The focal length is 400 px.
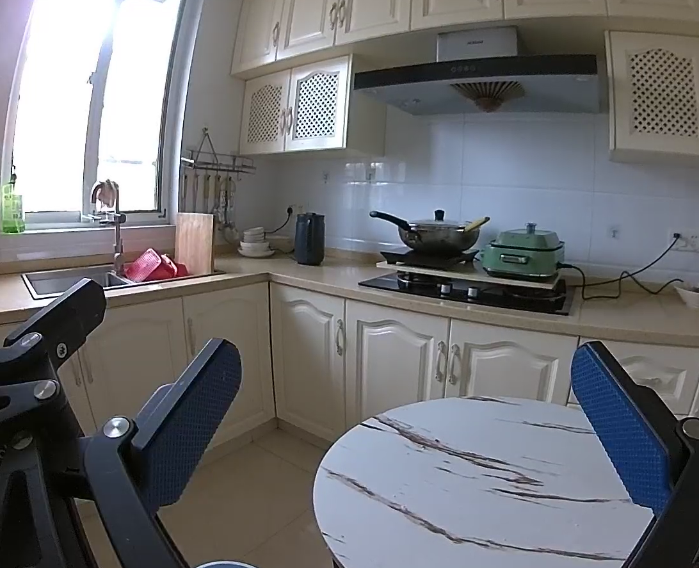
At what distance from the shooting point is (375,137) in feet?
5.974

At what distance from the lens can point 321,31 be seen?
154.4 cm

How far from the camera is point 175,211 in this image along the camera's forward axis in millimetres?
1873

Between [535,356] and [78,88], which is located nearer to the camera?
[535,356]

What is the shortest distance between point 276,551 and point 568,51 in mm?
2118

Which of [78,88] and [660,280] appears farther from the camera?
[78,88]

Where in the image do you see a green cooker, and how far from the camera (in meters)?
(527,253), 1.133 meters

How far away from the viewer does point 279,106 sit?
189.6 cm

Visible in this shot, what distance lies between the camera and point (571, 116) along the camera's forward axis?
1.348 meters

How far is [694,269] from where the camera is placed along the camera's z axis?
113.3cm

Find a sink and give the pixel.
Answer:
(69, 282)

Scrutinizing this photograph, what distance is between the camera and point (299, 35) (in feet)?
5.321

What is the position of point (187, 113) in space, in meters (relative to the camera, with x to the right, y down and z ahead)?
(-0.867, -0.841, 1.799)

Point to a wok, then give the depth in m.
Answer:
(440, 234), 1.390 m

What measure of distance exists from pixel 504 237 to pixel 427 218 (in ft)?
2.140

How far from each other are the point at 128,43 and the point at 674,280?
9.227 feet

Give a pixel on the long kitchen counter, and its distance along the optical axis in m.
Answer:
(632, 317), 1.002 m

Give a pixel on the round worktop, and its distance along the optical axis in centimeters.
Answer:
(472, 497), 49.4 centimeters

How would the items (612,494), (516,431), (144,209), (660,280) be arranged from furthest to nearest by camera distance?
(144,209)
(660,280)
(516,431)
(612,494)

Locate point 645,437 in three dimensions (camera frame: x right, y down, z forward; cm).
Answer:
(6.7, 4.0, 6.9)

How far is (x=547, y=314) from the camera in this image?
1096 mm

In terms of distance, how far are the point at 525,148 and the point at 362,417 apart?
4.281 feet
